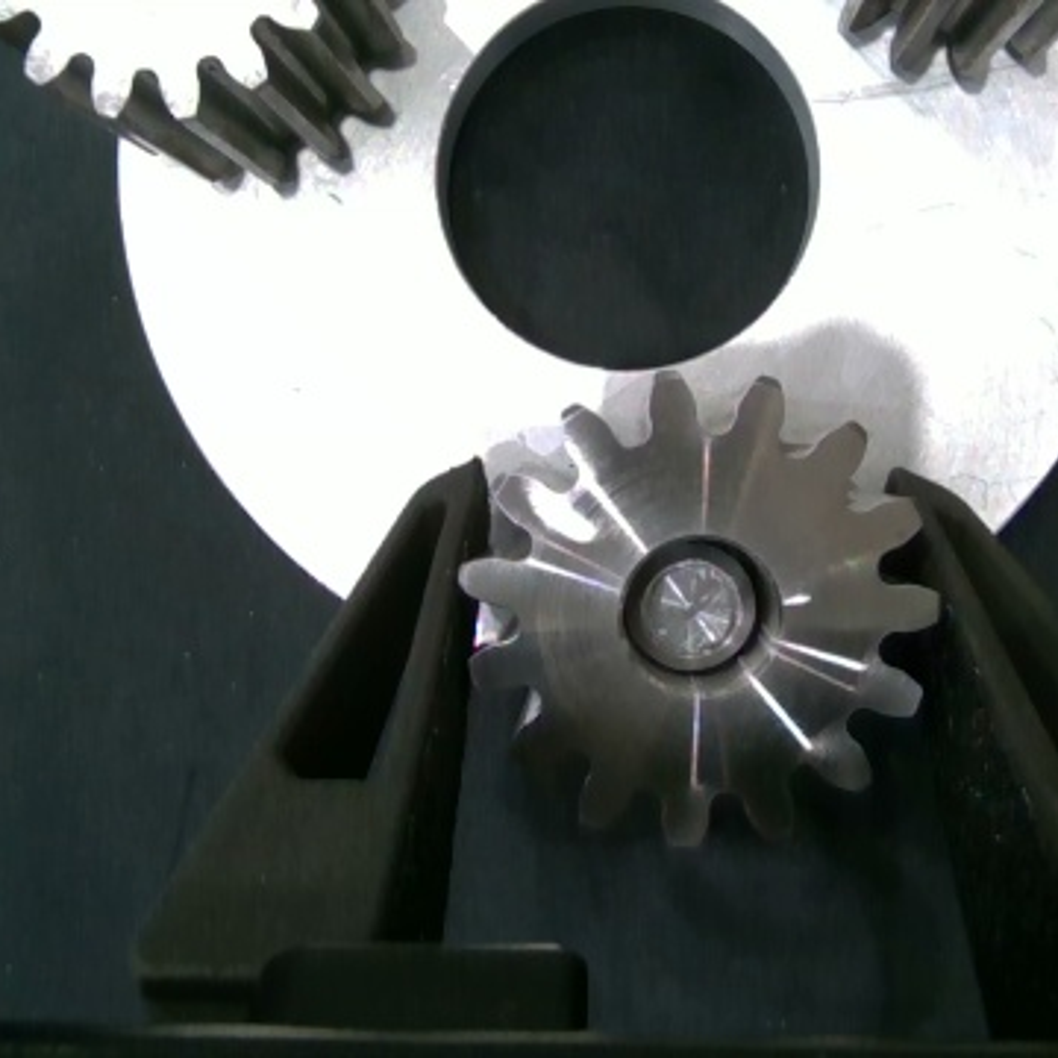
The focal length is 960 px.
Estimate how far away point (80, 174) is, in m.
0.136
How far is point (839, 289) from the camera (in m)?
0.131
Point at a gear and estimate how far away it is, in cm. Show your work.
Pixel: (703, 606)
Opposite edges: (564, 423), (853, 790)
Span in pixels = sqrt((853 - 564)^2 + (790 - 423)^2) = 467 px
Real span: about 4.9 cm
Depth = focal length * real span / span in pixels = 960 * 4.9 / 467 = 10.1 cm
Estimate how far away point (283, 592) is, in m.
0.141
